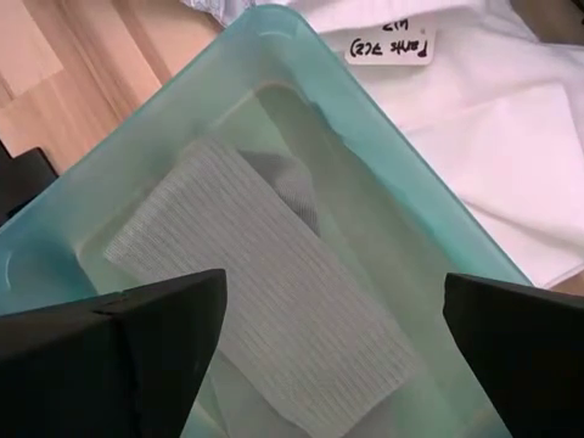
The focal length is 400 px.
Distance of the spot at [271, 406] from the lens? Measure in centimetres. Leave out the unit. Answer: 23.0
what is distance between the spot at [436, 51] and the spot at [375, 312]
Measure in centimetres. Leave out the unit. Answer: 15.1
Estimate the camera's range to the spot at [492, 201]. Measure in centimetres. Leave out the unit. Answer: 22.5
